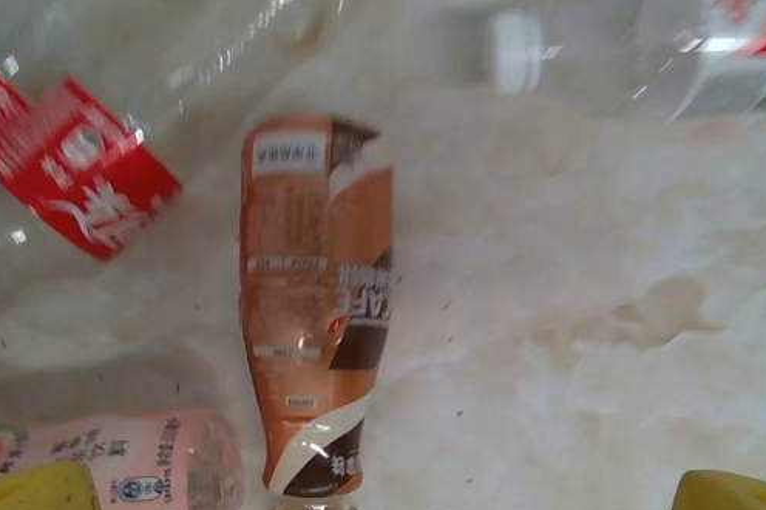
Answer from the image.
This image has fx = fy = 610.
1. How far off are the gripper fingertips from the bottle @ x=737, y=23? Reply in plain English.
The gap is 8 inches.
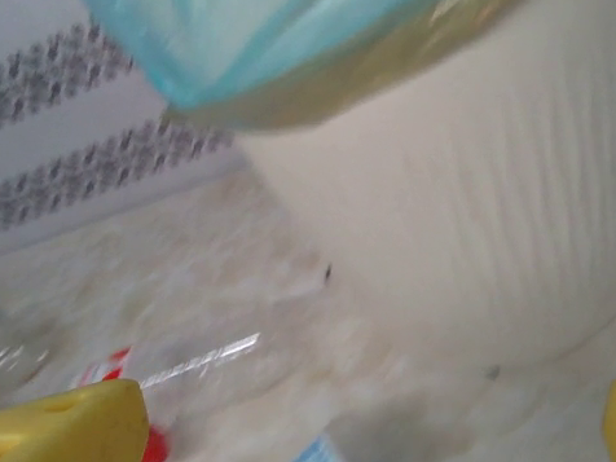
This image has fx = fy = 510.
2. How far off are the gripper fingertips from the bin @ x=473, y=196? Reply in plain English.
The gap is 6 inches.
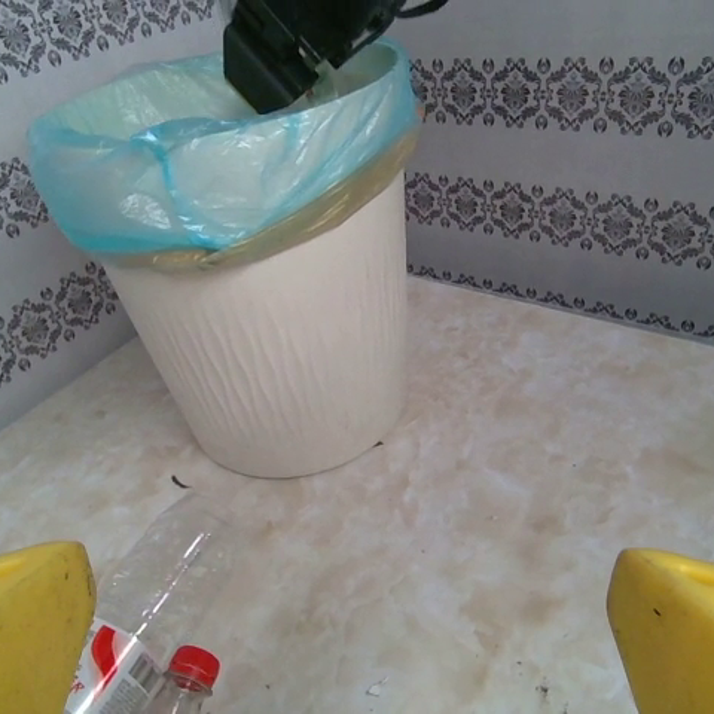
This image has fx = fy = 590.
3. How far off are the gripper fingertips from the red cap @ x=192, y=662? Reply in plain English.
The gap is 12 inches.
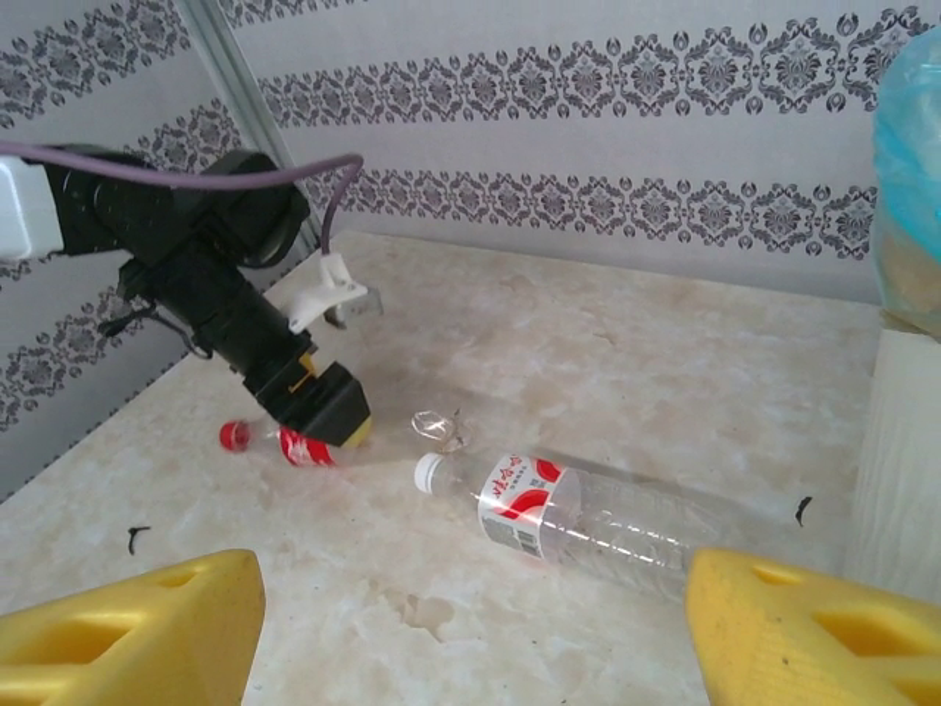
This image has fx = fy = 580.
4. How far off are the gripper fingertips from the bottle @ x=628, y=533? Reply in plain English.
The gap is 14 inches.
